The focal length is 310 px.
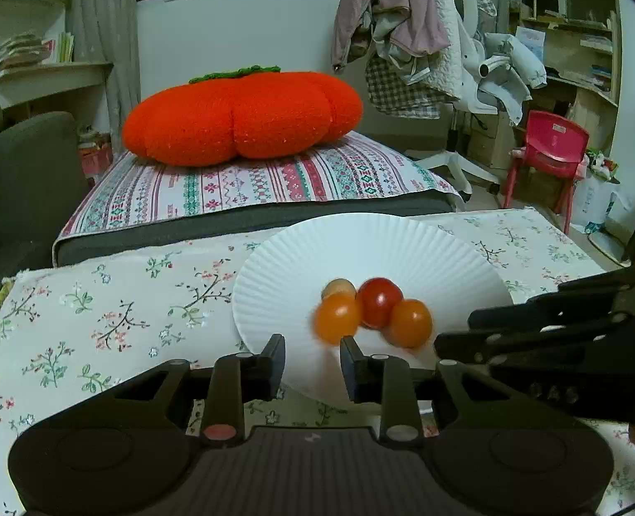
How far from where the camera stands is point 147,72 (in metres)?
1.343

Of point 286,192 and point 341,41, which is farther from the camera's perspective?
point 341,41

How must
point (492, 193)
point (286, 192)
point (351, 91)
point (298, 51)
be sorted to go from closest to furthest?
point (286, 192) < point (351, 91) < point (492, 193) < point (298, 51)

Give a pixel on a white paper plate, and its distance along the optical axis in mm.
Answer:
(425, 253), 279 mm

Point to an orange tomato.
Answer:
(336, 318)

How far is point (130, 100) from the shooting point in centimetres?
129.6

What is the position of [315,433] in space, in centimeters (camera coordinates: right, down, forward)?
(0.0, 3.8, 5.9)

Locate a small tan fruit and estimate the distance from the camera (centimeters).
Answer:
(339, 286), 24.1 centimeters

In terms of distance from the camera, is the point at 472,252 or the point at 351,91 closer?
the point at 472,252

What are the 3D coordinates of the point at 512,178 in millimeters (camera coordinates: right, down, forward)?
(872, -364, 1157)

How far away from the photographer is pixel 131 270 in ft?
0.880

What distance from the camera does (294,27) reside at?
139.0cm

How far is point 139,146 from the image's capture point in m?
0.346

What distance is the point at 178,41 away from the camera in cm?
128.9

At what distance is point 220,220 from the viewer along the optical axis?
1.086ft

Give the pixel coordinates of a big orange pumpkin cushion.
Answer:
[242,116]

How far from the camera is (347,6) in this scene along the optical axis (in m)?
0.865

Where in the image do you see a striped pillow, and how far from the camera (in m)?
(254, 182), 0.354 m

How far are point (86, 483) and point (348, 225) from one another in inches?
11.30

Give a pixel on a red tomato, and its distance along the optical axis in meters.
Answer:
(379, 302), 0.221 meters

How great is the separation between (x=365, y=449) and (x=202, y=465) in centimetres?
3.3

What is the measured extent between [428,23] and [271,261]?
3.204ft

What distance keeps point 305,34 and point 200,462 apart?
190.4 centimetres
